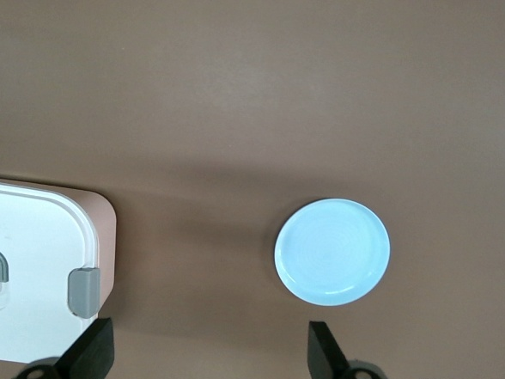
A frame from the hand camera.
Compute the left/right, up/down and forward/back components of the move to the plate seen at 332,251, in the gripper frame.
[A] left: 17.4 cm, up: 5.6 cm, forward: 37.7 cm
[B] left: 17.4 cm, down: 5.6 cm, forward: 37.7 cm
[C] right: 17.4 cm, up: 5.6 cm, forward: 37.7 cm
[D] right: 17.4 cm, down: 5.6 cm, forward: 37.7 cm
[D]
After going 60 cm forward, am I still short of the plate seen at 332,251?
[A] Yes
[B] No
[B]
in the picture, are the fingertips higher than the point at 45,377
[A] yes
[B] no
[A]
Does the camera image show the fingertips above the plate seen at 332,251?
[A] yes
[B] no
[B]
